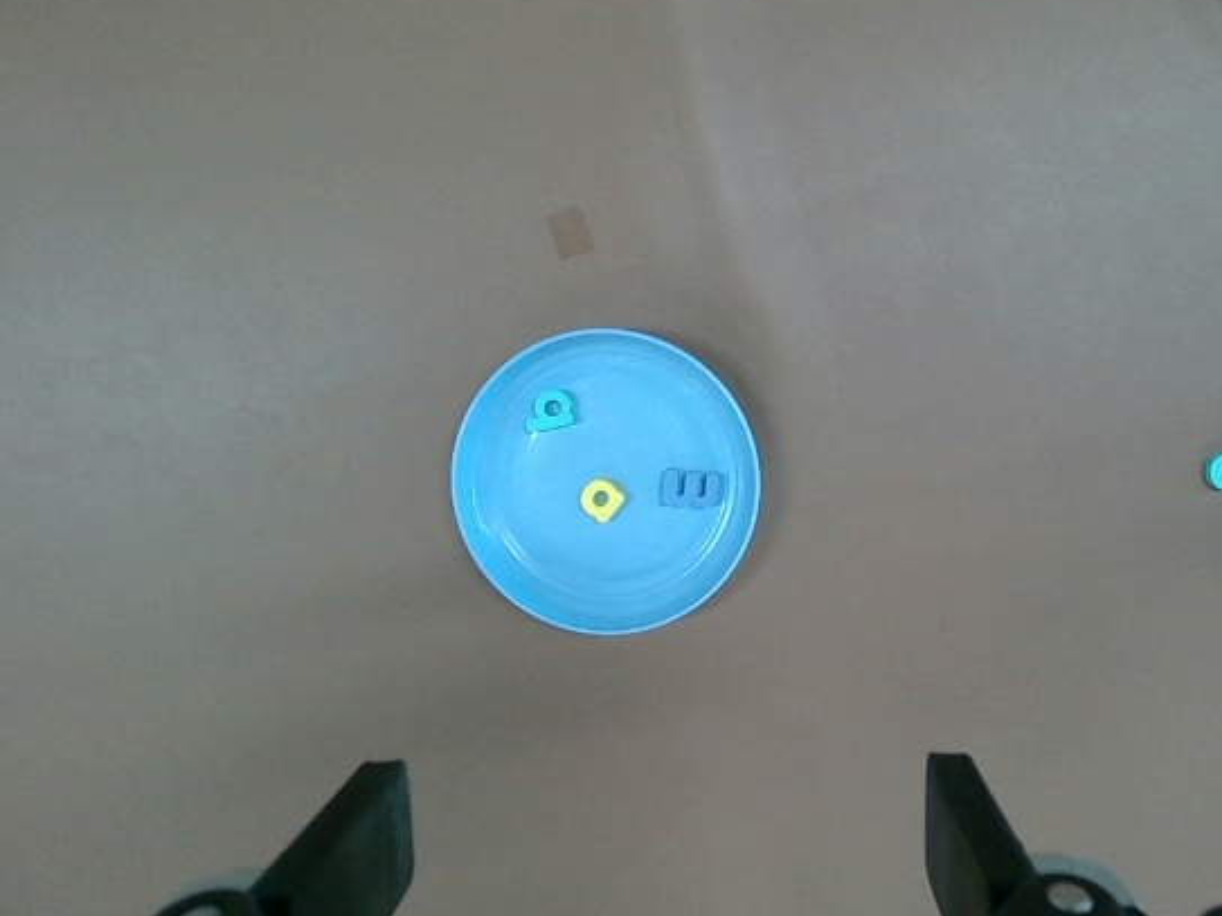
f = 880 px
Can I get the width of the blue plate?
about 197 millimeters

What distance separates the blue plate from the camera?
about 576 millimeters

